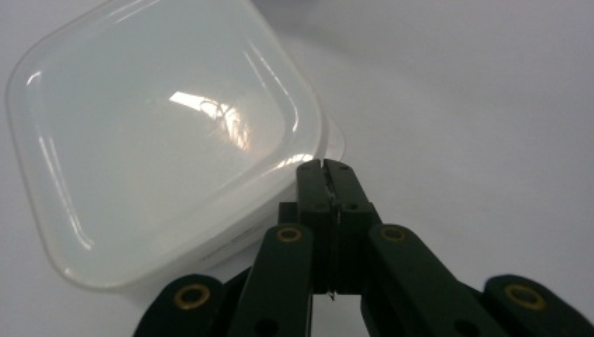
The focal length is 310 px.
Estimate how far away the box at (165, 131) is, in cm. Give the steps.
Actual size ≈ 18.2 cm
Edge pixels: (24, 176), (310, 87)
Size in the image = √((310 − 24)² + (176 − 87)²) = 300 px
Distance from the camera = focal length × actual size ÷ size in the image = 310 × 18.2 ÷ 300 = 18.8 cm
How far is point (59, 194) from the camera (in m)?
0.18
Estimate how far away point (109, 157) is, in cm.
18.2
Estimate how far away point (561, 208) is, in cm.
15.9
